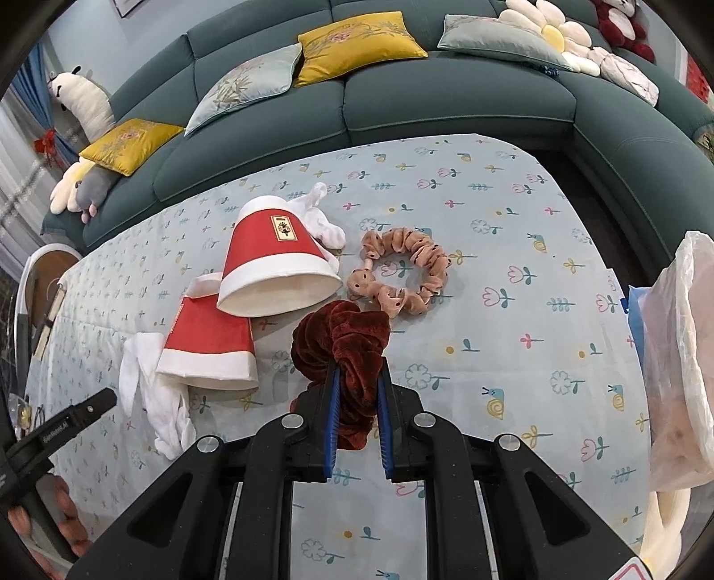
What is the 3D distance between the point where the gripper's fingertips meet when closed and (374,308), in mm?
76

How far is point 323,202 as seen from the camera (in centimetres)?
27.3

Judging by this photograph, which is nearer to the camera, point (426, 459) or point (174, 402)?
point (426, 459)

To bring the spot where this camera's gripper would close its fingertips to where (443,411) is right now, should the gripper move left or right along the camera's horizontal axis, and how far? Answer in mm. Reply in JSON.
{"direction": "right", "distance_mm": 50}

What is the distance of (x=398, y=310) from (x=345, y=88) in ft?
2.558

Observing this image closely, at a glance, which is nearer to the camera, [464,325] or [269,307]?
[464,325]

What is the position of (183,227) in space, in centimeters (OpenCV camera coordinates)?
(-25.3, -10.5, 33.2)

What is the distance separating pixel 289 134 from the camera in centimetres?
63.2

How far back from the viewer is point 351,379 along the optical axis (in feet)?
0.349

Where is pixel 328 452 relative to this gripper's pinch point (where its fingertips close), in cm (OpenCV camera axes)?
(-1.0, 0.6, -6.0)

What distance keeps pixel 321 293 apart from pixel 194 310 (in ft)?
0.342

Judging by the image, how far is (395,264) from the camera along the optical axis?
213 mm

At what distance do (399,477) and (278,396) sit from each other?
0.135m

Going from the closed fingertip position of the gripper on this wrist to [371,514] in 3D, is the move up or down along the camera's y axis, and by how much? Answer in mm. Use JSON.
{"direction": "down", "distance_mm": 91}

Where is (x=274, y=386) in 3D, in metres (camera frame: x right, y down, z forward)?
(-0.061, 0.061, 0.185)

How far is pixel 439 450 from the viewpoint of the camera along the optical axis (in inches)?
2.51

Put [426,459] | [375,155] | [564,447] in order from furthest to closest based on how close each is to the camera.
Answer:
[375,155] > [564,447] > [426,459]

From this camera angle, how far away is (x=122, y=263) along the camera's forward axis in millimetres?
350

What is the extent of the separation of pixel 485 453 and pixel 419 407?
0.091 ft

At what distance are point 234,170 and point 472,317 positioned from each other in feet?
2.587

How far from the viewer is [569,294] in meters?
0.164

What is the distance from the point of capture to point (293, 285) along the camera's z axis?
7.85 inches

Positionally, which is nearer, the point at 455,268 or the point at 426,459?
the point at 426,459

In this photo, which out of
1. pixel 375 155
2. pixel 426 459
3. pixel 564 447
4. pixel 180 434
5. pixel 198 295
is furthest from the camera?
pixel 375 155

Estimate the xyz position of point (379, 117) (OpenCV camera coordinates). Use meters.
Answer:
(0.053, -0.465, 0.593)

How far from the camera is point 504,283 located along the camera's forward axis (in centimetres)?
18.2

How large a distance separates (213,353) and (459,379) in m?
0.165
